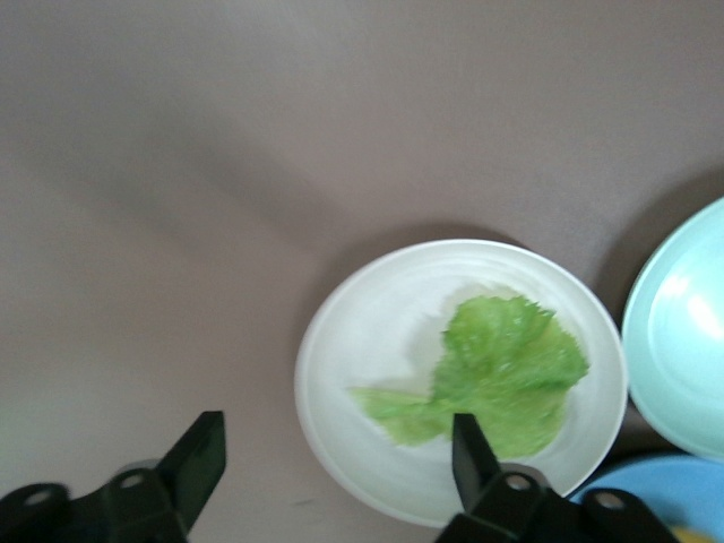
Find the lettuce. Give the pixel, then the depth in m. x=498, y=367, 0.316 meters
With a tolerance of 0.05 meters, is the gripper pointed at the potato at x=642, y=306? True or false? Not in view.
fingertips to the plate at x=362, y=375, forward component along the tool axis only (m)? 0.169
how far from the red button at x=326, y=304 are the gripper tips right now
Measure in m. No red button visible.
